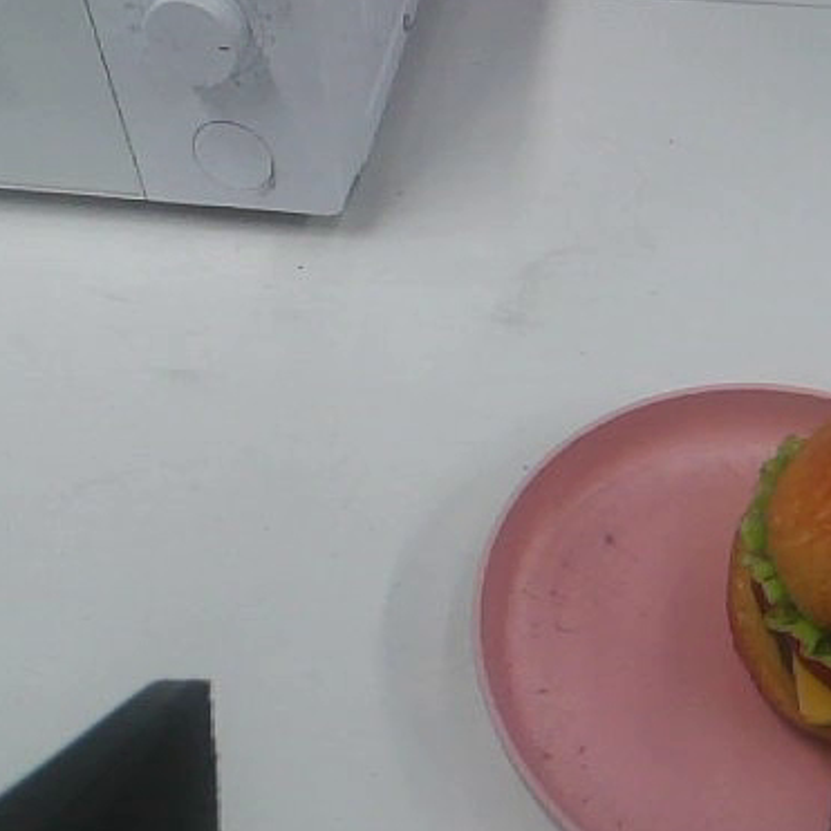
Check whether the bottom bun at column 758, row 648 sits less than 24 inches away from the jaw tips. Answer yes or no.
Yes.
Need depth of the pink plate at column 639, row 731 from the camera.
14.5 inches.
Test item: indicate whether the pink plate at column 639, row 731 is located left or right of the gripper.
Right.
